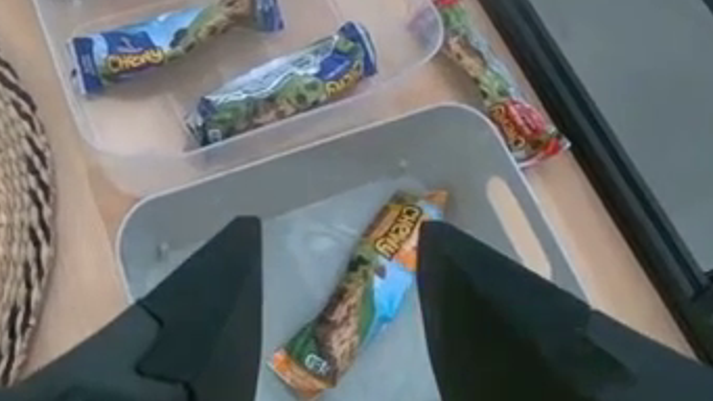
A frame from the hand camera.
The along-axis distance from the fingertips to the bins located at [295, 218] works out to 9.8 inches.
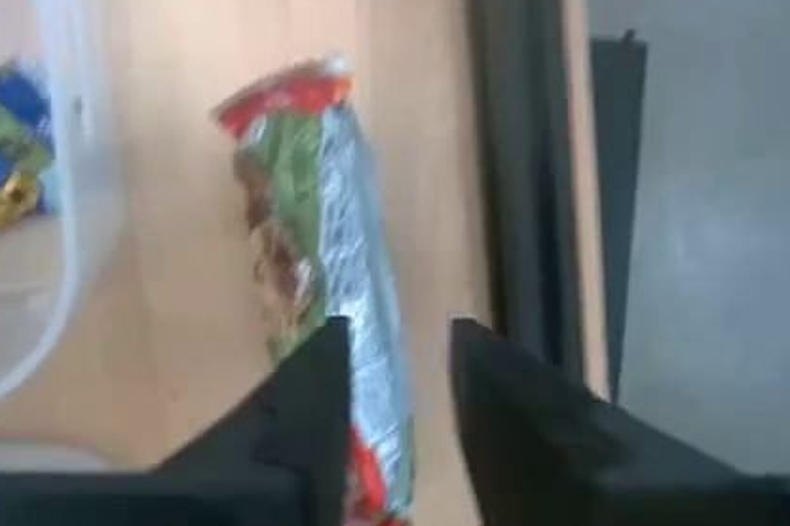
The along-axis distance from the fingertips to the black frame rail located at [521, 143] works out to 2.6 inches.
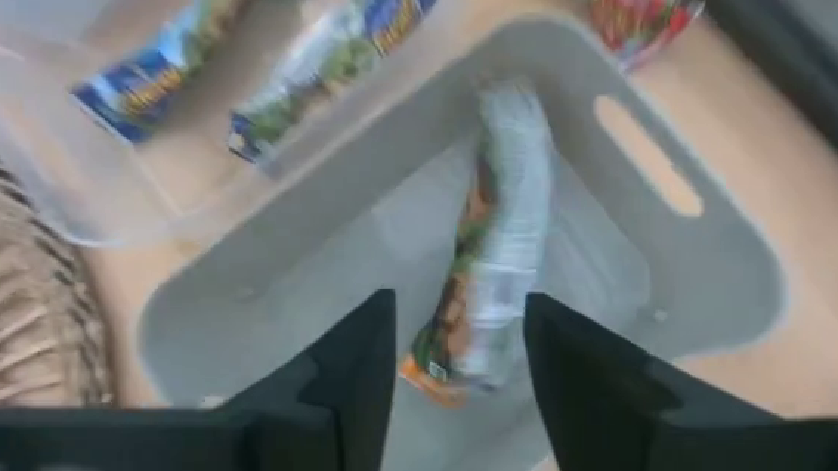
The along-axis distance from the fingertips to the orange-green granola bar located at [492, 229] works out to 4.2 inches.
